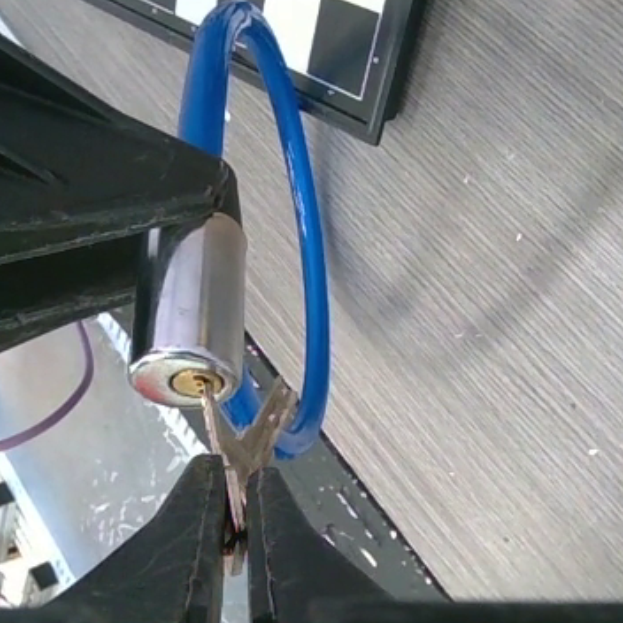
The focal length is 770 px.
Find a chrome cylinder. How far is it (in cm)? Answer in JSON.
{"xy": [190, 301], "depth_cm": 16.3}
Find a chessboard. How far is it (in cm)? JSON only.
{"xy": [340, 0], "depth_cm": 32.7}
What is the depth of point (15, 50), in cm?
16.6
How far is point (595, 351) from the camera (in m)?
0.307
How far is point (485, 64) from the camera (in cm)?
30.8
